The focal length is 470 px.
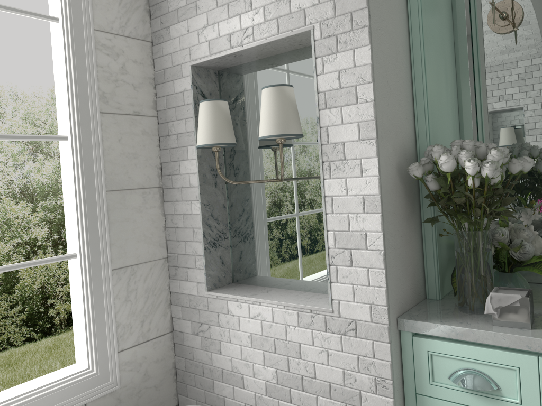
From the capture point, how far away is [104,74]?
7.18ft

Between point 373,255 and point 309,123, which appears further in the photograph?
point 309,123

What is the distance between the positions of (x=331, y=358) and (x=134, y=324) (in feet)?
3.23

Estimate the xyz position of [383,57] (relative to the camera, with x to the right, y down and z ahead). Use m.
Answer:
(0.42, -0.47, 1.74)

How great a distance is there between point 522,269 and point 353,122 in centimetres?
88

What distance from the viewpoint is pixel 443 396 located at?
5.40 ft

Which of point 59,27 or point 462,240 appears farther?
point 59,27

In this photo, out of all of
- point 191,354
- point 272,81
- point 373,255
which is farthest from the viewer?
point 191,354

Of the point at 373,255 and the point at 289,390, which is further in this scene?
the point at 289,390

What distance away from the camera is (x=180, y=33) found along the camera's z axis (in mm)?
2274

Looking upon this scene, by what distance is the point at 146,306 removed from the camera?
7.59ft

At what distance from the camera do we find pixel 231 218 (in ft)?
7.82

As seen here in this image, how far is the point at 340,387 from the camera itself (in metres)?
1.82

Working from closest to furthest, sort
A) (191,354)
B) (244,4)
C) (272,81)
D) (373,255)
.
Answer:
(373,255) → (244,4) → (272,81) → (191,354)

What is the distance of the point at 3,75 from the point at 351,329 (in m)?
6.71

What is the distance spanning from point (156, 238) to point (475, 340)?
1.52 metres

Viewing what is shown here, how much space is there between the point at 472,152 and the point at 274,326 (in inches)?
41.9

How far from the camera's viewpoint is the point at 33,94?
6979 millimetres

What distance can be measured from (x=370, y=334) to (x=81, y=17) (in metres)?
1.83

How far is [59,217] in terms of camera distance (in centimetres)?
721

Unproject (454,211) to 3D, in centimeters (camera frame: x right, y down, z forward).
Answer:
(68, 10, 173)

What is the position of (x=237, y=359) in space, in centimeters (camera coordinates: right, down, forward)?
(-15, 81, 216)

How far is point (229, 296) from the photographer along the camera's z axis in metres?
2.16
